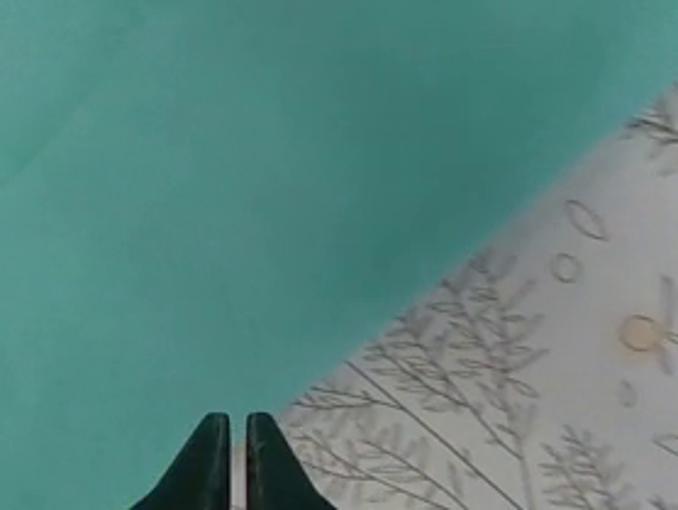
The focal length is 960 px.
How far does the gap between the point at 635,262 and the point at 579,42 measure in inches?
1.92

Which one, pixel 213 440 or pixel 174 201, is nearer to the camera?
pixel 213 440

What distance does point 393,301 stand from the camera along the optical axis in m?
0.220

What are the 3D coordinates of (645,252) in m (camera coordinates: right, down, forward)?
(0.066, 0.000, 0.214)

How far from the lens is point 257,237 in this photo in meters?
0.219

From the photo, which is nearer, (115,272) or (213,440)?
(213,440)

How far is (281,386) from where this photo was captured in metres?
0.227

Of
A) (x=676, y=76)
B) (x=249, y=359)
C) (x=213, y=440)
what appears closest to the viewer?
(x=213, y=440)

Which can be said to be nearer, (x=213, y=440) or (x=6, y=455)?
(x=213, y=440)

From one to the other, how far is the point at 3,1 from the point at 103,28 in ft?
0.077

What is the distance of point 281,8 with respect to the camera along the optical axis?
0.676 feet

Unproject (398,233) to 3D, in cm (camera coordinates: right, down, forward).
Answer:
(1.3, -0.5, 21.6)

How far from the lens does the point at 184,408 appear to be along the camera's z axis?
230mm

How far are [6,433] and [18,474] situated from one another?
0.039 ft

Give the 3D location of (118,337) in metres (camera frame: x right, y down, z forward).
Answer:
(-0.053, 0.020, 0.227)

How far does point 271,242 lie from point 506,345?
0.058 meters

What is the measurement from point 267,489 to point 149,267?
0.402ft

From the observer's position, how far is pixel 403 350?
0.223 m

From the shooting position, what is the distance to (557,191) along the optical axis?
8.36 inches

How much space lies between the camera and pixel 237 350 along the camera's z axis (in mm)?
226

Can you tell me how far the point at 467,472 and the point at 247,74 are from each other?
0.106 m

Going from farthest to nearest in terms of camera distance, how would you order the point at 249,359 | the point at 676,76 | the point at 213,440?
the point at 249,359 > the point at 676,76 > the point at 213,440

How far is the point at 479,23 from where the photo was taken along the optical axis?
20.4 centimetres
